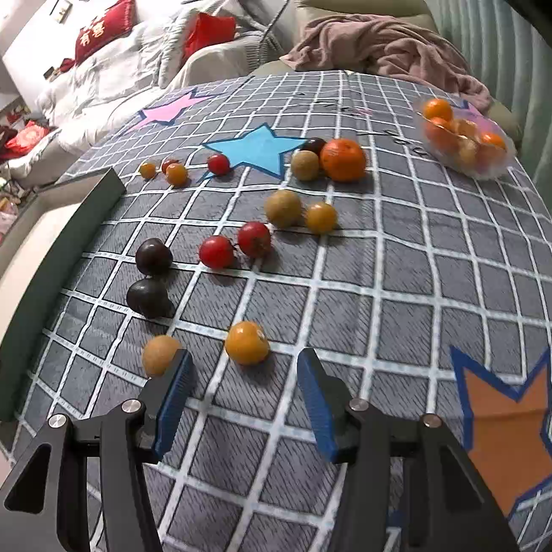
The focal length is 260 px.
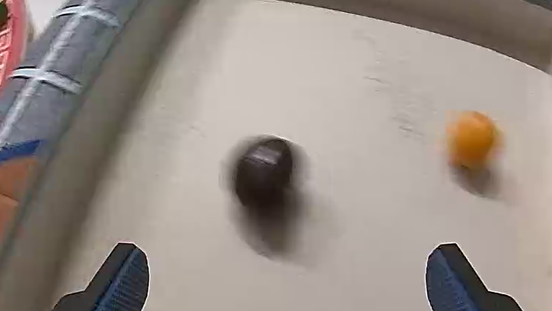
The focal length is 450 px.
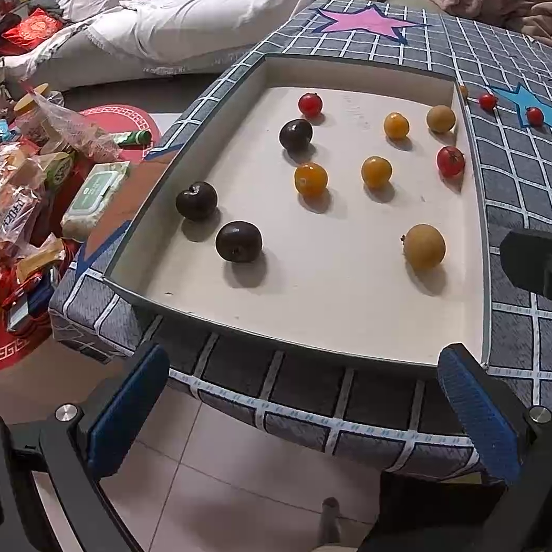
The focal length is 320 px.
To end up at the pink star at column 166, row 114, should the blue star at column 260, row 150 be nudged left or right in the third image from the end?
left
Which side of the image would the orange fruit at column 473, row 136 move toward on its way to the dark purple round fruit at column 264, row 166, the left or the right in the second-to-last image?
left
